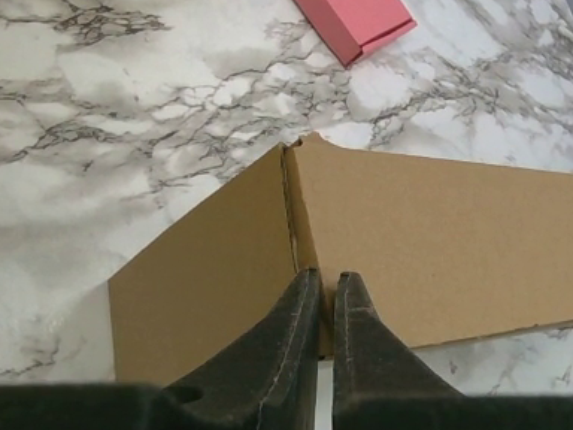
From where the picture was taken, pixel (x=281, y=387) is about 8.0 cm away.
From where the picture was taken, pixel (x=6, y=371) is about 27.7 cm away.
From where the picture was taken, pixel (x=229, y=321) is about 19.0 cm away.
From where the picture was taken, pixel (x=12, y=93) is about 32.1 cm away.
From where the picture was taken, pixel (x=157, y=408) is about 4.0 cm away.
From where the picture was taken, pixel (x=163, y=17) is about 38.4 cm away.
